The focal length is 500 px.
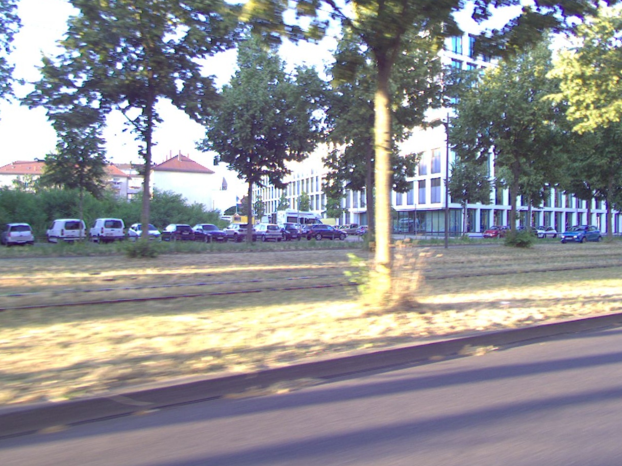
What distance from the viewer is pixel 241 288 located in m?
9.40

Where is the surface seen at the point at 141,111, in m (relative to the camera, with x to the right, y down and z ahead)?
(-5.44, -3.72, 15.51)

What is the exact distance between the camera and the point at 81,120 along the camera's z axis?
14.6 metres

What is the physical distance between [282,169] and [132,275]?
2158cm

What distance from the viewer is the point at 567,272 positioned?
13514 millimetres

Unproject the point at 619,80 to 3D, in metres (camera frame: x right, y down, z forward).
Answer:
(7.53, -3.61, 13.04)

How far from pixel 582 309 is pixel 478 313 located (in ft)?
6.20

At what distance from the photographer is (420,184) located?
6398 centimetres

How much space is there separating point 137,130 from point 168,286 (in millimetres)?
8341

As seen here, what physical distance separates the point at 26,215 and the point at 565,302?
40.3 m

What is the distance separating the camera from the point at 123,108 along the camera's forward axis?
17.8 m

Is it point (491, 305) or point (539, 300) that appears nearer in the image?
point (491, 305)

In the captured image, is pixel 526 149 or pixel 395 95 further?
pixel 526 149

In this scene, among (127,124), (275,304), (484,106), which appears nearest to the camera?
(275,304)

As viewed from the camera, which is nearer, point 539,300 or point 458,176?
point 539,300

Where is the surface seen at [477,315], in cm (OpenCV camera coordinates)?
(215, 102, 683)

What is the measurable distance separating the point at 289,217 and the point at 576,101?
137 ft

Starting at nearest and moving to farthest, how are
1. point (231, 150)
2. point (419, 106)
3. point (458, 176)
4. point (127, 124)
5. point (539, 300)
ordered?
point (539, 300)
point (127, 124)
point (419, 106)
point (231, 150)
point (458, 176)

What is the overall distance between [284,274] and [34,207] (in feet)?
121

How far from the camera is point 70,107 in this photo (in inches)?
560

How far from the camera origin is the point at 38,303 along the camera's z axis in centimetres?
741

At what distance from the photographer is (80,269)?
12.5 metres

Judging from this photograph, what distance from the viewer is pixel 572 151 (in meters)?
33.6
